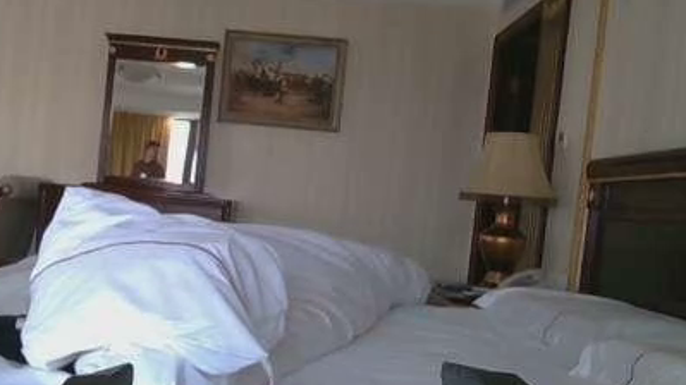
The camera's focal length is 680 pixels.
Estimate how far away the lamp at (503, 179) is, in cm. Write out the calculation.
Actual span ~ 55.6 cm
Edge pixels: (491, 132), (522, 252)
Apparent span = sqrt((522 - 491)**2 + (252 - 132)**2) = 124 px
Depth = focal length * actual span / apparent span = 680 * 55.6 / 124 = 304.9 cm
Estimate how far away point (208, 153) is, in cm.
439.3
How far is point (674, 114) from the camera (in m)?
2.184
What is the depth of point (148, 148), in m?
4.377
